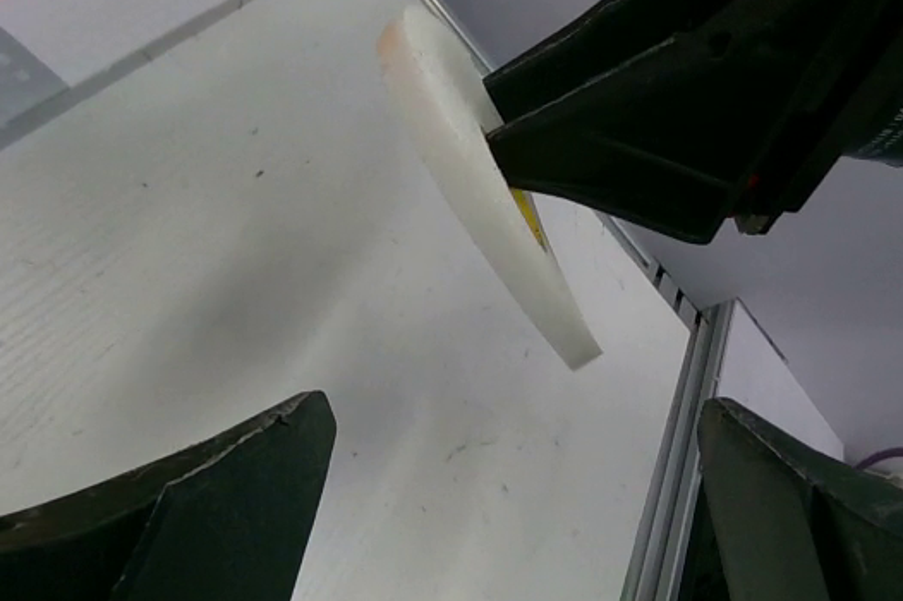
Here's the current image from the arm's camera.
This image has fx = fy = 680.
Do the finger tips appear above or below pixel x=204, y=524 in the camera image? above
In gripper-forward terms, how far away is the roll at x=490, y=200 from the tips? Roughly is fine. 0.04 metres
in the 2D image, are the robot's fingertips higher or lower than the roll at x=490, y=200 lower
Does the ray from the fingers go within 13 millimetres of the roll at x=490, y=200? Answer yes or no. no
